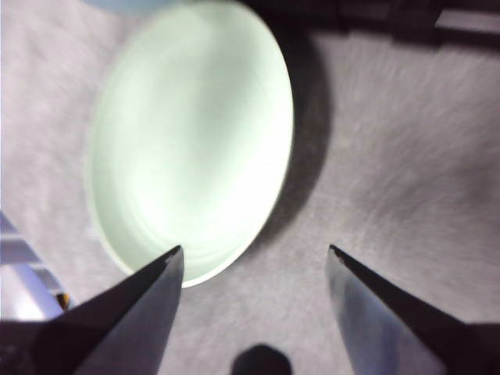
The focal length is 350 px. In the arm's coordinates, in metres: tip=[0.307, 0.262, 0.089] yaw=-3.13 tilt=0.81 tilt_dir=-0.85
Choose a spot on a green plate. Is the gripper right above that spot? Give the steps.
Green plate: at (196, 141)
Where the gripper would land: (334, 257)
Gap right in the picture ≈ -0.104 m
Gap up in the picture ≈ 0.086 m
Picture right, in the arm's axes = (cos(yaw), sin(yaw)) = (cos(-3.13), sin(-3.13)) = (-1.000, -0.012)
Picture up, in the arm's axes = (-sin(yaw), cos(yaw)) = (0.012, -1.000)
Move = gap right × picture right + gap up × picture up = -0.104 × (-1.000, -0.012) + 0.086 × (0.012, -1.000) = (0.105, -0.085) m
Target = tip + move = (0.307, 0.262) + (0.105, -0.085) = (0.412, 0.177) m
Distance to move = √(0.105² + (-0.085)²) = 0.135 m
Lined up (within 0.02 m)? 0.135 ≥ 0.02, so no
